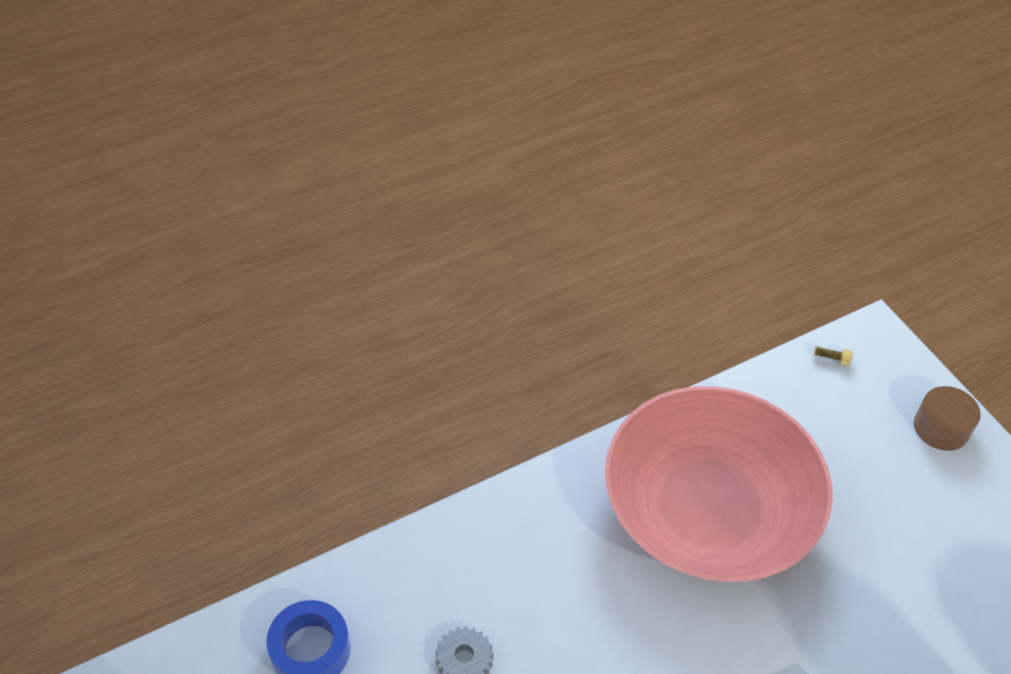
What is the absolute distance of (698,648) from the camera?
0.751 meters

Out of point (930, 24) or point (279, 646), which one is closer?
point (279, 646)

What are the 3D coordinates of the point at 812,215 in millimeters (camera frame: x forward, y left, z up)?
(1833, -476, 188)

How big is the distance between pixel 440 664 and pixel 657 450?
0.215 metres

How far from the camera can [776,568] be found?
74.6cm

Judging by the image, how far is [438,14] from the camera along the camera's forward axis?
2131 mm

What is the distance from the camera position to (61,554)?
57.42 inches

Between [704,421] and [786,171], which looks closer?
[704,421]

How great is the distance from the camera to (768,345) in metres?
1.675

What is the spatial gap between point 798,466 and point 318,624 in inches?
13.33

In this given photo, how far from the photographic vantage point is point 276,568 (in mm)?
1451

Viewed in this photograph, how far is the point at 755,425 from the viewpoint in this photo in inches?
32.71

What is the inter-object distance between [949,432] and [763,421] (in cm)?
13.1

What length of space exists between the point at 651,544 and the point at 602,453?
8.9 cm

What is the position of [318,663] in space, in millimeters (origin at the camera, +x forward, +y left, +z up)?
(722, 114, -200)

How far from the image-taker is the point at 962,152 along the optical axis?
6.316 feet

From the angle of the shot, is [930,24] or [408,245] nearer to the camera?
[408,245]
